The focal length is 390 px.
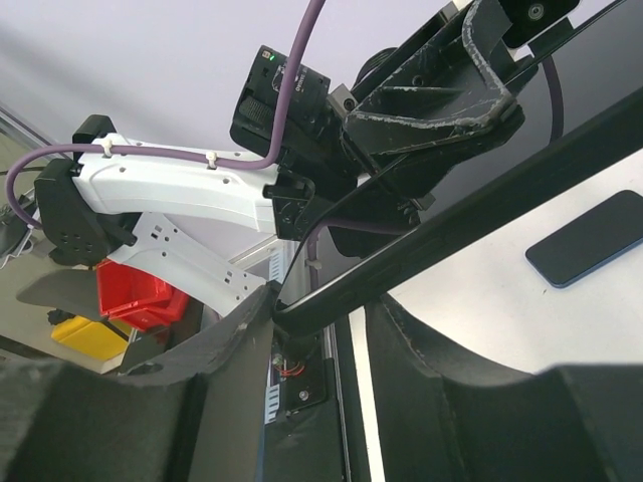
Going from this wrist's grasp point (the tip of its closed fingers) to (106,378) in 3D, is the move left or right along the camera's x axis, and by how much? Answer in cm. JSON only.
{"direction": "left", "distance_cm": 2.1}

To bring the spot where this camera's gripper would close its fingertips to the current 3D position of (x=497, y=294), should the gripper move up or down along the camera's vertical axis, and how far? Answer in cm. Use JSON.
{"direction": "down", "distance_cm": 4.6}

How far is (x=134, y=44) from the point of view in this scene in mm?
585

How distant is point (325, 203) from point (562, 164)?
0.223 meters

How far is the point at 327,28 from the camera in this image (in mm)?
589

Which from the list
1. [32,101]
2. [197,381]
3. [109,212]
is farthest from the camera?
[32,101]

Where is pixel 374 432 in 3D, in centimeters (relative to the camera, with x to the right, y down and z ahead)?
(6.6, 23.9, 50.0)

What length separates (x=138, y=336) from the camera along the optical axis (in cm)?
91.3

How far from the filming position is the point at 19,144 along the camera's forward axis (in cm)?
66.7

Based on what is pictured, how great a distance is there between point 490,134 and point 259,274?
2.462 ft

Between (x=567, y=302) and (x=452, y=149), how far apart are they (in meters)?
0.416

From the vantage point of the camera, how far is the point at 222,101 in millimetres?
657

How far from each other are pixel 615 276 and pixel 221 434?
51.3 cm

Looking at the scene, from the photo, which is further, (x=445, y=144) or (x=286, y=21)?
(x=286, y=21)

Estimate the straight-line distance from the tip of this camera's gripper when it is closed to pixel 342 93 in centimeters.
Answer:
9.9

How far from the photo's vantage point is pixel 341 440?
0.516 meters

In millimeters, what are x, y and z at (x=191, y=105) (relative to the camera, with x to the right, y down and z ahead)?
(-221, -236, 658)

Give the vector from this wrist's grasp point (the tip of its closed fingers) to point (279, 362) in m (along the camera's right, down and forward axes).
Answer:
(-0.065, 0.163, 0.462)

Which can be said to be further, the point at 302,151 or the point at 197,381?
the point at 302,151

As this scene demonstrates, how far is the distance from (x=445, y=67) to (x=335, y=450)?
1.590ft

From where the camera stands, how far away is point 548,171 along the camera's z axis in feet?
0.277

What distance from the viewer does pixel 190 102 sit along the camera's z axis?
655 millimetres

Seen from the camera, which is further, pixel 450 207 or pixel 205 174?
pixel 205 174

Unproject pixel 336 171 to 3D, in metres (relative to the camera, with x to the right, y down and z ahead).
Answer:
(0.010, -0.056, 0.294)

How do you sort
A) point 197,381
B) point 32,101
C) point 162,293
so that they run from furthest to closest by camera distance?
point 162,293, point 32,101, point 197,381

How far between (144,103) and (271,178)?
45.9 cm

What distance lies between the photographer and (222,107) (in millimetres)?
664
